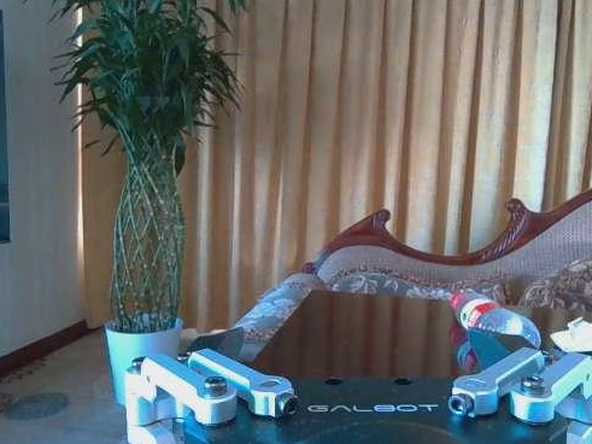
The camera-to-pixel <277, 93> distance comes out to 8.8ft.
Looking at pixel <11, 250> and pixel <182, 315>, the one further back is pixel <182, 315>.
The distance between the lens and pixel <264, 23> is 8.7ft.
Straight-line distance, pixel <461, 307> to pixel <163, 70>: 5.6ft.
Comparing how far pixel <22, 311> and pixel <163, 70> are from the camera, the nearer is pixel <163, 70>.
